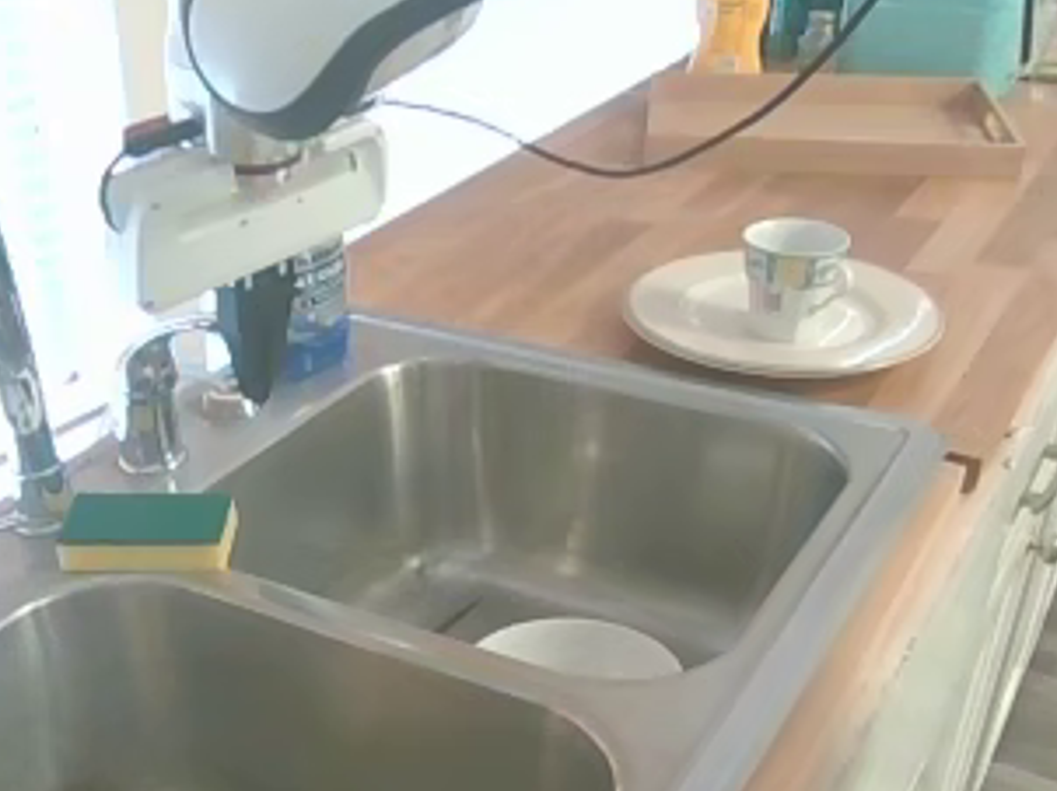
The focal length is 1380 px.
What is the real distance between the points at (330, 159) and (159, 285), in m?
0.141
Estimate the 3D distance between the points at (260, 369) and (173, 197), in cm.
14.9
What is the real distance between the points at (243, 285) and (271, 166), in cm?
8.0
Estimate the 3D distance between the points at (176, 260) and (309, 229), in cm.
10.2
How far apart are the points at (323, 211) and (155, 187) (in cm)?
13.3
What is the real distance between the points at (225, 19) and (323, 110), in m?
0.057
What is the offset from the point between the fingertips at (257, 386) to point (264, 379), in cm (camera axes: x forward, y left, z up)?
-1.6, -0.6, 0.2
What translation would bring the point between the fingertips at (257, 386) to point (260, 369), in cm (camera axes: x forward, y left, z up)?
-2.3, -0.5, 0.8
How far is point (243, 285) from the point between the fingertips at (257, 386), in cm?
8.5
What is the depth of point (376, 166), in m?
0.857
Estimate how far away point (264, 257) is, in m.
0.827
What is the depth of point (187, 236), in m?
0.776
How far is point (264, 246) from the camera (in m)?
0.822
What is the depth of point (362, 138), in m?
0.836
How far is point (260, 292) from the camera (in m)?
0.848
